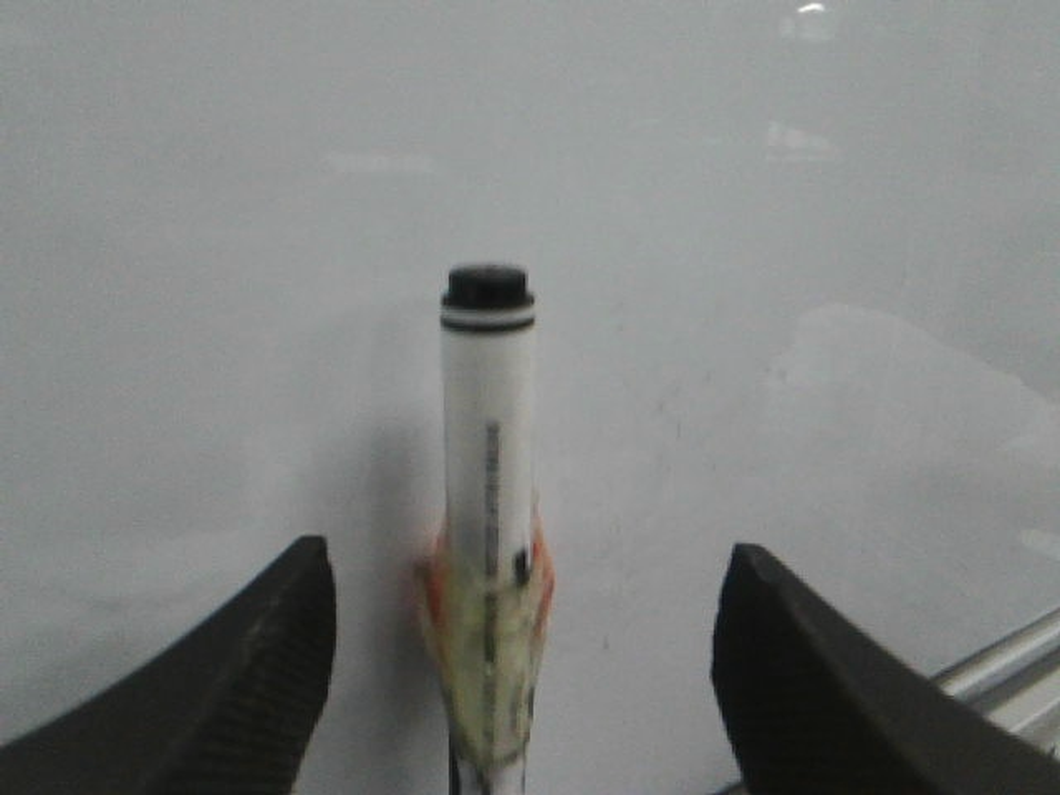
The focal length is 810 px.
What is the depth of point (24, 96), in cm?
9.9
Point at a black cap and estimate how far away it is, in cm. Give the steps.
Location: (476, 285)
Edges: (449, 286), (525, 286)
Apparent size = 525 - 449 = 76 px
True size ≈ 1.3 cm
Distance = focal length * true size / apparent size = 810 * 1.3 / 76 = 13.9 cm
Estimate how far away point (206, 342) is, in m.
0.115
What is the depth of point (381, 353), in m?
0.130
